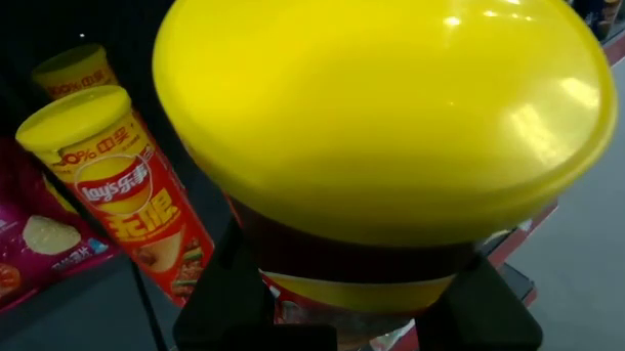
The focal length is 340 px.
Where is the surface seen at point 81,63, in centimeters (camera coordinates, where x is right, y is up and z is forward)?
(-23.0, 11.1, 33.1)

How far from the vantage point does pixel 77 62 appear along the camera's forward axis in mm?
330

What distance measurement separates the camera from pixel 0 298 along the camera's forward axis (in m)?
0.350

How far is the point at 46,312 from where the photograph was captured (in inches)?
14.07

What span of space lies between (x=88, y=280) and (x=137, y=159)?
248 millimetres

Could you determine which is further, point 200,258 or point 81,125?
point 200,258

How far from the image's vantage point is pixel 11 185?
14.54 inches

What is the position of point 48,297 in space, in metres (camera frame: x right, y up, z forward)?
(-0.300, -0.139, 0.372)

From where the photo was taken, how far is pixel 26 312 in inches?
14.27

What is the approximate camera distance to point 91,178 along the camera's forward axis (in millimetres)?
212

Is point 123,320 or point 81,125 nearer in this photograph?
point 81,125

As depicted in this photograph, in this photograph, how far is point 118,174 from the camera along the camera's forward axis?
0.217 metres

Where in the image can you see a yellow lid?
(383,104)

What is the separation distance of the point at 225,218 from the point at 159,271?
143 mm

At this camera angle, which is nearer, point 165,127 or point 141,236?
point 141,236

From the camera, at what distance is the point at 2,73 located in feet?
1.261

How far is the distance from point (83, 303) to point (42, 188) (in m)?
0.155

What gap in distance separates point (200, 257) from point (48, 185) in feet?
0.902
